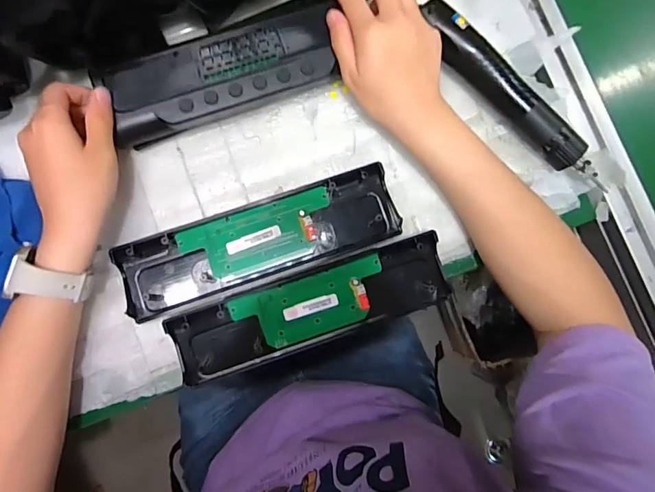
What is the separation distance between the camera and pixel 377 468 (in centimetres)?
29.3

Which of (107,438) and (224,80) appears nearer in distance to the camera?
(224,80)

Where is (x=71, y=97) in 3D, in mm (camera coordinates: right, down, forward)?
(-211, -123, 352)

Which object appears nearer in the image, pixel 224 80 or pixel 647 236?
pixel 224 80

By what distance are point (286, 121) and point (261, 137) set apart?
0.03m

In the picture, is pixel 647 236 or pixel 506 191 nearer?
pixel 506 191

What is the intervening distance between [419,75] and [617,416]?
281 mm

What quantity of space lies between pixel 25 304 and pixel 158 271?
9.8 cm

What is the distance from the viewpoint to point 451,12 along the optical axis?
38.3 cm

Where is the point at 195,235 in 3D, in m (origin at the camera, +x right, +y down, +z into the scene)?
(-0.117, -0.009, 0.376)

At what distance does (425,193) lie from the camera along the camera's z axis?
406 millimetres

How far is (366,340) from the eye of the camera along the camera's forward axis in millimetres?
577

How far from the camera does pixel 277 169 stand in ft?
1.30

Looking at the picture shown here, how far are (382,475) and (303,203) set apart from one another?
0.22 metres

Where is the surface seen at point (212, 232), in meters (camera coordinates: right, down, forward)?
(-0.102, -0.012, 0.377)

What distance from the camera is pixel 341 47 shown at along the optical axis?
14.27 inches

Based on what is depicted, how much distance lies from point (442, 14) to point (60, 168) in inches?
13.43

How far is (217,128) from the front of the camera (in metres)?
0.40

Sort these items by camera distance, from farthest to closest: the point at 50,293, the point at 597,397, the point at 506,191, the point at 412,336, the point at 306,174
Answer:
the point at 412,336
the point at 306,174
the point at 506,191
the point at 50,293
the point at 597,397

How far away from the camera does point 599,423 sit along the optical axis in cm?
27.1

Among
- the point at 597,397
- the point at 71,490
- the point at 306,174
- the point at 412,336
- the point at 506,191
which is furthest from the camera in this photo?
the point at 71,490

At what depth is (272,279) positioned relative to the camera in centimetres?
37.9

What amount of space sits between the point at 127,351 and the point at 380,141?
299 millimetres
